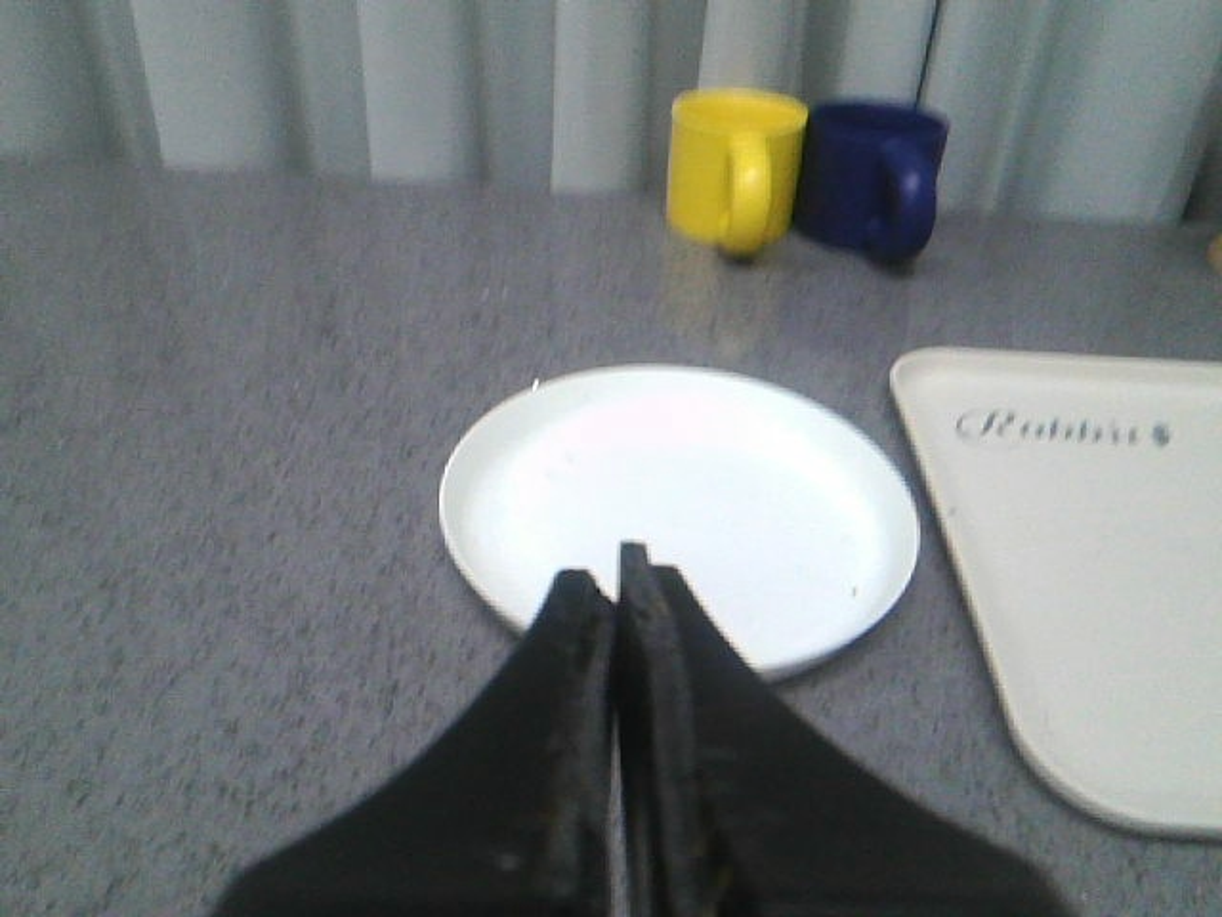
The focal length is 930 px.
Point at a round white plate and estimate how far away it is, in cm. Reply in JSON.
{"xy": [749, 488], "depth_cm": 40.5}
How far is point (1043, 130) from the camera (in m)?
0.663
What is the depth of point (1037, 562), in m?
0.370
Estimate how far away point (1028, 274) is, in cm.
59.9
